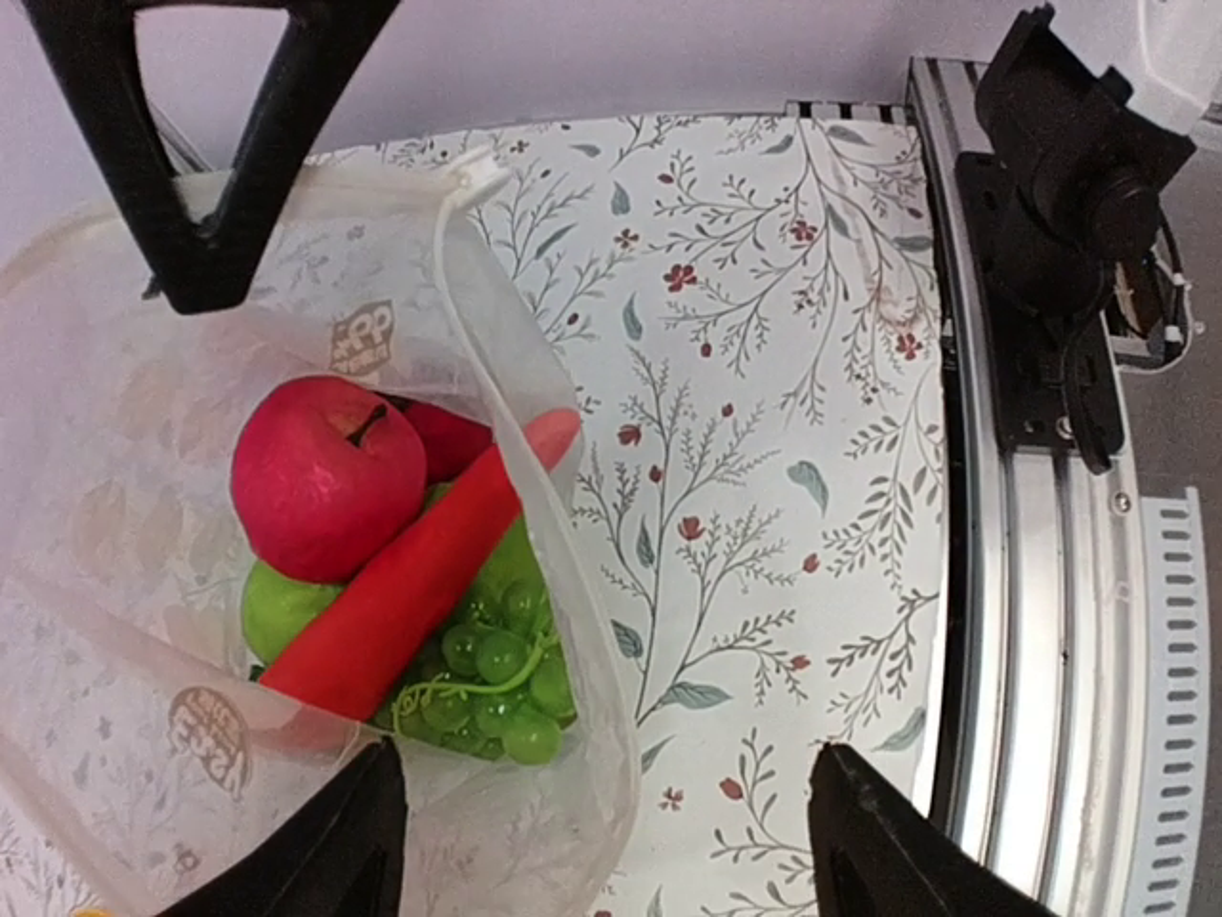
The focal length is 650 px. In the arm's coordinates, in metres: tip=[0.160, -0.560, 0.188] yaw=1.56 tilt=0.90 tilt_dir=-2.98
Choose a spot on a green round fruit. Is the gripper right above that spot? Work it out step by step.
Green round fruit: at (531, 736)
Where the gripper would land: (702, 749)
Offset right in the image ≈ -0.045 m
Offset up in the image ≈ 0.007 m
Image right, in the arm's axes = (cos(yaw), sin(yaw)) = (cos(1.56), sin(1.56)) = (0.011, 1.000)
Image up, in the arm's axes = (-sin(yaw), cos(yaw)) = (-1.000, 0.011)
Move = offset right · image right + offset up · image up = -0.045 · (0.011, 1.000) + 0.007 · (-1.000, 0.011) = (-0.007, -0.045) m
Goal = tip + move = (0.160, -0.560) + (-0.007, -0.045) = (0.153, -0.605) m
Length of the move = √((-0.007)² + (-0.045)²) = 0.046 m
Lined up (within 0.02 m)? 0.046 ≥ 0.02, so no
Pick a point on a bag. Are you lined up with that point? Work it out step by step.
Bag: at (155, 763)
Where the gripper would land: (702, 749)
Offset right in the image ≈ -0.330 m
Offset up in the image ≈ -0.039 m
Image right, in the arm's axes = (cos(yaw), sin(yaw)) = (cos(1.56), sin(1.56)) = (0.011, 1.000)
Image up, in the arm's axes = (-sin(yaw), cos(yaw)) = (-1.000, 0.011)
Move = offset right · image right + offset up · image up = -0.330 · (0.011, 1.000) + (-0.039) · (-1.000, 0.011) = (0.035, -0.330) m
Goal = tip + move = (0.160, -0.560) + (0.035, -0.330) = (0.195, -0.890) m
Length of the move = √(0.035² + (-0.330)²) = 0.332 m
Lined up (within 0.02 m)? 0.332 ≥ 0.02, so no
